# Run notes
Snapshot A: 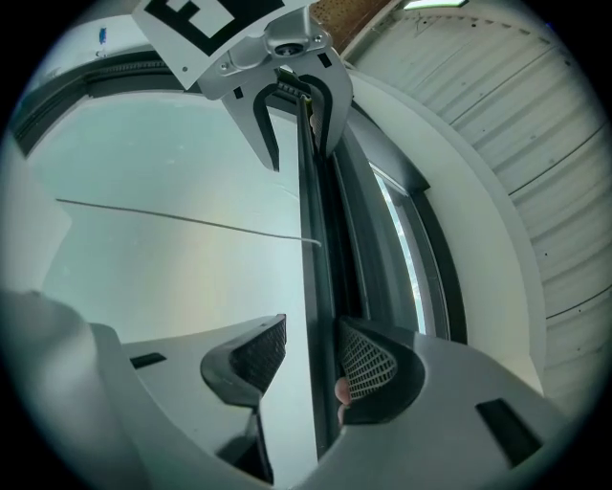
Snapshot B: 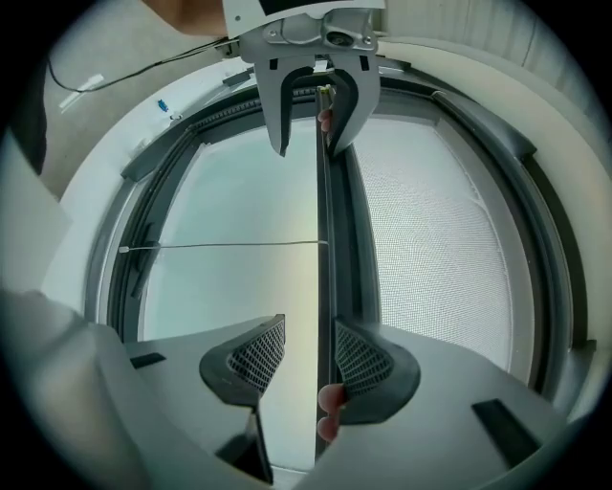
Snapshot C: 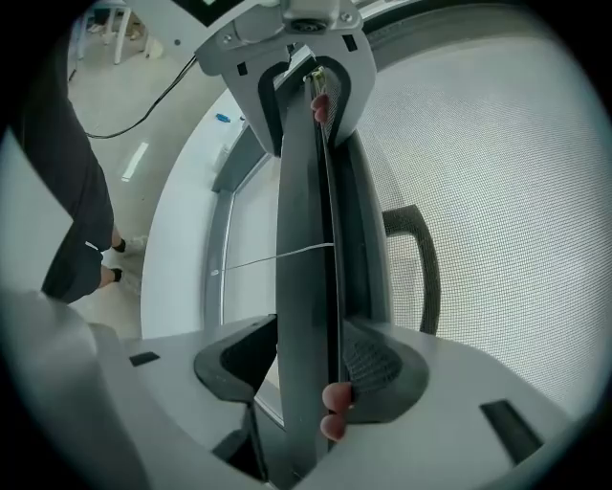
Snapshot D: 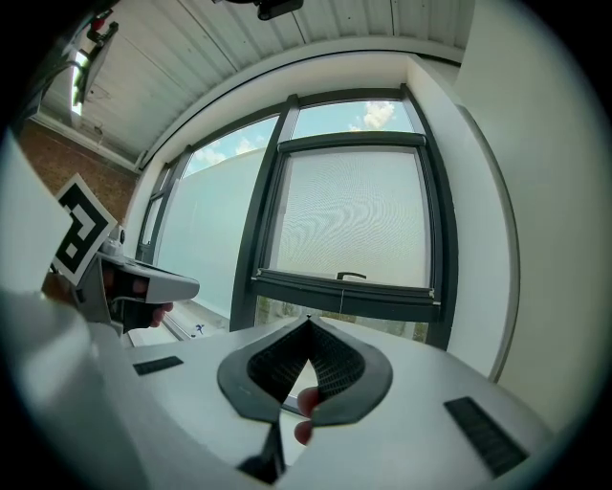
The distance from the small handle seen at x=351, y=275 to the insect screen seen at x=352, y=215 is 28.4 cm.
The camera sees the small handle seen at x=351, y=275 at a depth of 61.1 cm.
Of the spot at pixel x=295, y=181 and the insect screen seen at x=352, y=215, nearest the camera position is the insect screen seen at x=352, y=215.
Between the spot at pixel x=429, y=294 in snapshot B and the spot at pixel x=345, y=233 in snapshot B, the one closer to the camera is the spot at pixel x=345, y=233 in snapshot B.
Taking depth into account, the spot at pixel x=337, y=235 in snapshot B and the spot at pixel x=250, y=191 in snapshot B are 21.9 cm apart.
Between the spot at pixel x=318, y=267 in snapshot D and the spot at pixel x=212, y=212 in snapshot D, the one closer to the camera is the spot at pixel x=318, y=267 in snapshot D.
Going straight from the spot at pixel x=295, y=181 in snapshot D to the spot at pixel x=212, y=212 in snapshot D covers 72.0 cm.
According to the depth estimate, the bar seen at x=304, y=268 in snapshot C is 12.5 cm from the camera.
